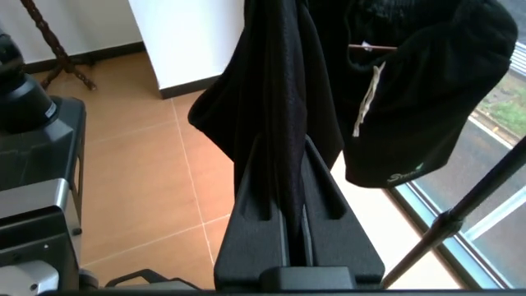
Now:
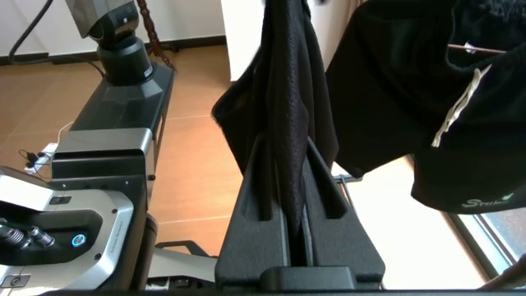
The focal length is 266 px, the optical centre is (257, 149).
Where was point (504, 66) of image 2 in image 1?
[396, 61]
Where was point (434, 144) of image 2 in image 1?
[354, 134]
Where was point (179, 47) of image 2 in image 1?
[94, 59]
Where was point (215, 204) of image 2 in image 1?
[166, 222]
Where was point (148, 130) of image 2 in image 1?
[62, 180]
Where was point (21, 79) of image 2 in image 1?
out of view
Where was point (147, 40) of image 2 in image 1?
[53, 57]
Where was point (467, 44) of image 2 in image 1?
[364, 43]
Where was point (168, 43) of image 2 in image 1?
[79, 57]
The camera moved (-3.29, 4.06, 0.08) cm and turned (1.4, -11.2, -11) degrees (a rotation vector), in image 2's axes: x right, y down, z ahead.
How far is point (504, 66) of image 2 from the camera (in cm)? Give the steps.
Match in image 1: (396, 61)
Lens distortion: too large to triangulate
Estimated depth ~ 37.6 cm
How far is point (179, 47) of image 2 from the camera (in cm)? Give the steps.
Match in image 1: (94, 59)
Lens distortion: small
Corrected for the turn = (94, 59) rotated by (-1.4, 11.2, 11) degrees = (176, 52)
Parallax in y = 52 - 47 = 5 px, too small to triangulate
Estimated depth ~ 245.7 cm
